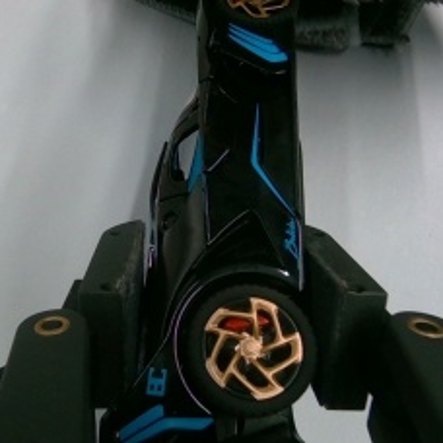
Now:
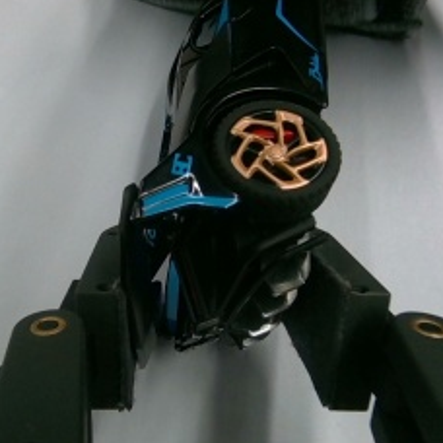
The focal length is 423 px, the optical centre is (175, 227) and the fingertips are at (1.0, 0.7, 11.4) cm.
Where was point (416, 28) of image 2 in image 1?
[404, 42]
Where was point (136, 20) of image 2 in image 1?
[134, 26]
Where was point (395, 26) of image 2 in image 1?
[383, 39]
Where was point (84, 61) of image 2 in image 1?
[84, 76]
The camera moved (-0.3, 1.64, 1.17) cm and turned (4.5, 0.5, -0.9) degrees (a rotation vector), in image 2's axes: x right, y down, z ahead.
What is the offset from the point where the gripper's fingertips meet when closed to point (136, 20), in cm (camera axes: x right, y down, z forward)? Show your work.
Match in image 1: (134, 26)
Lens distortion: small
Without the rotation = (134, 26) rotated by (-4.5, -0.5, 0.9) degrees = (134, 65)
Shift in y = 65 - 20 = 45 px
Pixels from centre = 65 - 227 = -162 px
Depth = (focal length * move down - pixels from centre * move ahead) / shift = (423 * 1.64 - (-162) * 1.17) / 45 = (693.72 - (-189.54)) / 45 = 883.26 / 45 = 19.6 cm
Right of the camera = (x - centre x) * depth / focal length = (136 - 175) * 19.6 / 423 = -1.8 cm
Down from the camera = (y - centre y) * depth / focal length = (20 - 227) * 19.6 / 423 = -9.6 cm
Offset = (right, down, depth) - fingertips = (-1.8, -9.6, 19.6) - (1.0, 0.7, 11.4) = (-2.8, -10.3, 8.2) cm
Between the fingers? no
